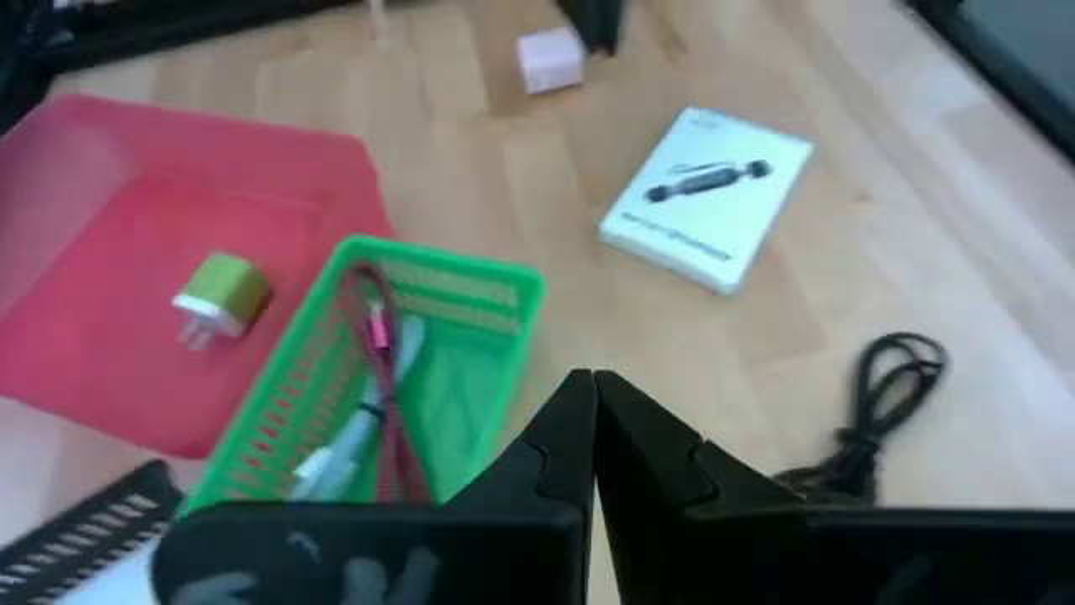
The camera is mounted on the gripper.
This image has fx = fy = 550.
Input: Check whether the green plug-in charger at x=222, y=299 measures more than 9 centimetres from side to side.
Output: Nope.
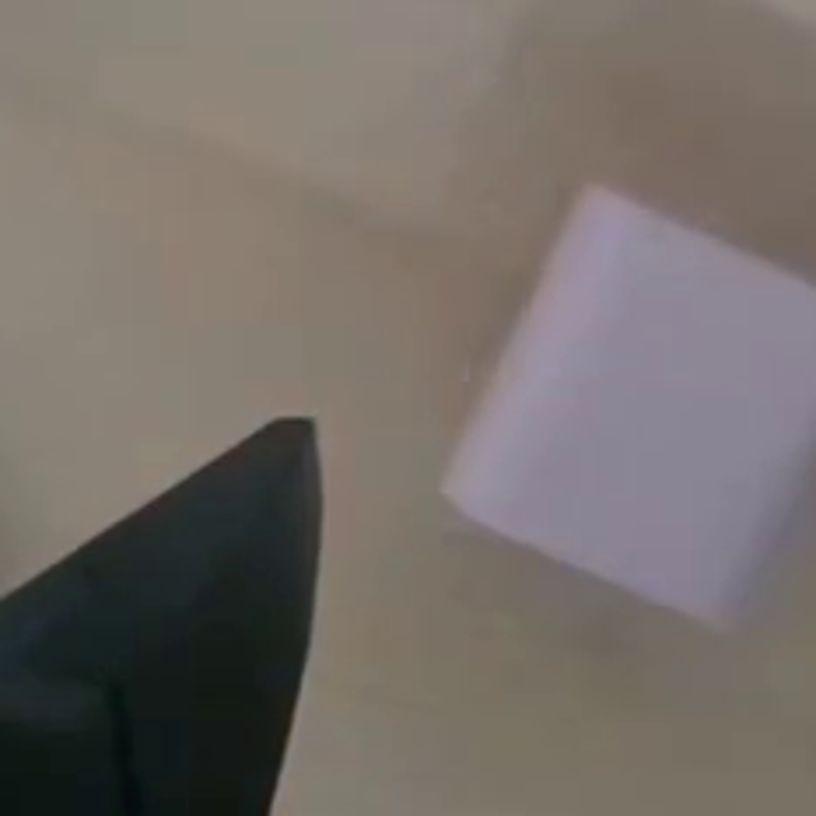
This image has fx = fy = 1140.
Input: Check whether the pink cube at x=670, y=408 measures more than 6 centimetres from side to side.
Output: Nope.
